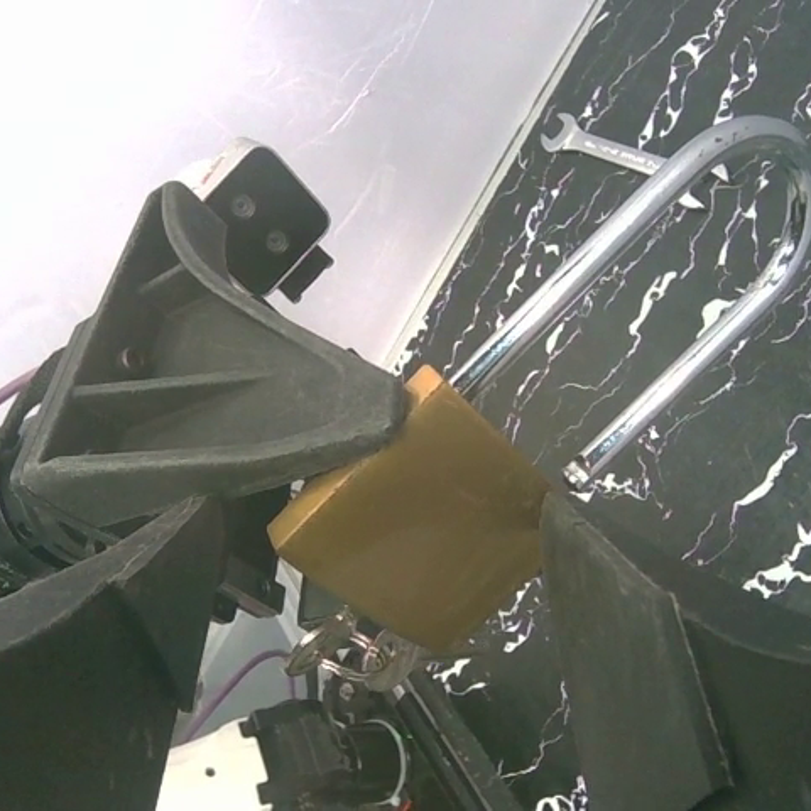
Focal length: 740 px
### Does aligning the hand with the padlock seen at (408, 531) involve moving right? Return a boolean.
true

